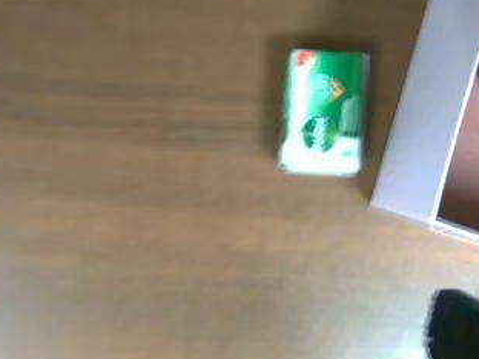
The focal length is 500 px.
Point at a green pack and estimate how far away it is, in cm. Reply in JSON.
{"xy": [320, 151], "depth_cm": 36.3}
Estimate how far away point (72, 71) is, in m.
0.380
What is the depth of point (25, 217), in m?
0.377
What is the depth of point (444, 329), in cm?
9.1
